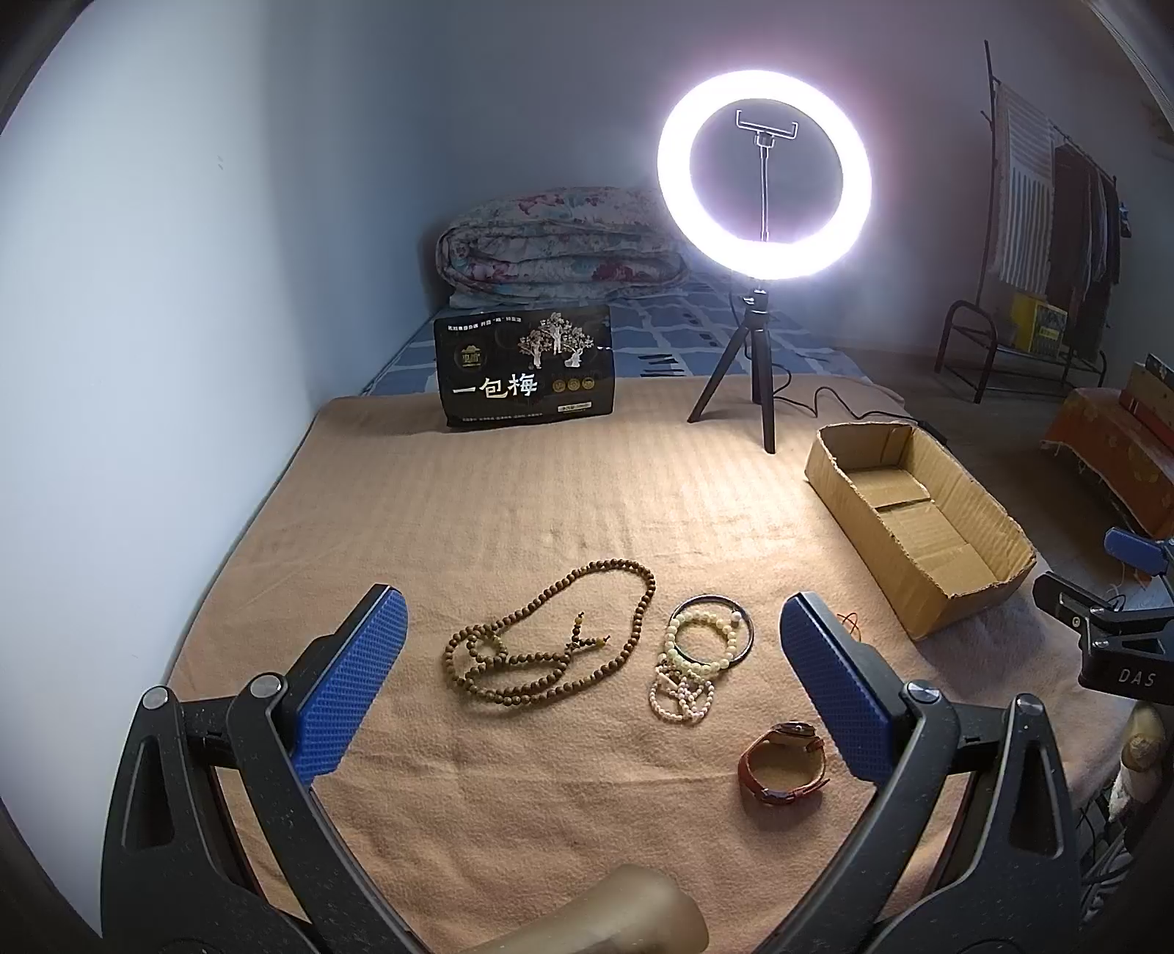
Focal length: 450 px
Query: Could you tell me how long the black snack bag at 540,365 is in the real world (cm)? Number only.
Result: 24
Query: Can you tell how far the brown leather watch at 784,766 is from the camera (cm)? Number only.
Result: 23
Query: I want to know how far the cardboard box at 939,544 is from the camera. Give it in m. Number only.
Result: 0.37
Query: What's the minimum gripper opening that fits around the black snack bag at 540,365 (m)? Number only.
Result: 0.15
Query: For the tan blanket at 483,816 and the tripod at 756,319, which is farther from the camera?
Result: tripod
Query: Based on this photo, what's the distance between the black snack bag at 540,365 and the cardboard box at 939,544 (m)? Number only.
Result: 0.54
